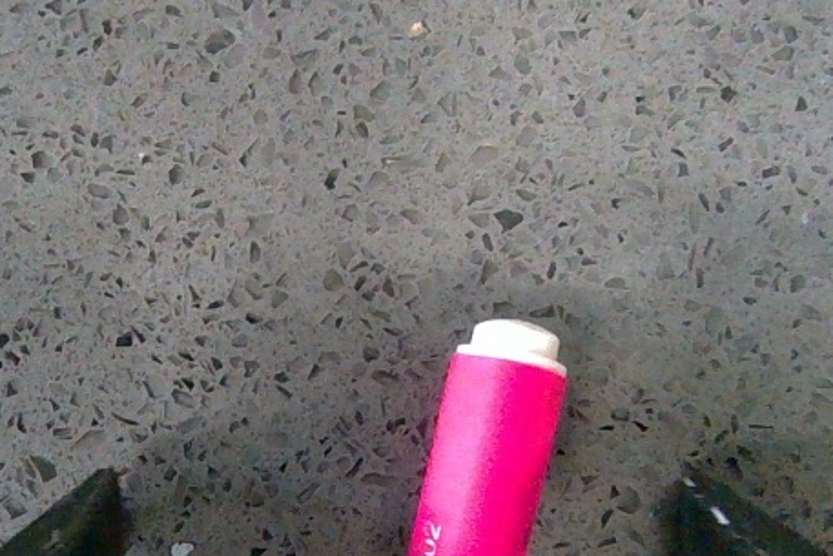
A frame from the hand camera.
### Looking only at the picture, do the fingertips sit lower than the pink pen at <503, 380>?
Yes

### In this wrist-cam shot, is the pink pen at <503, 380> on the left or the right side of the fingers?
Right

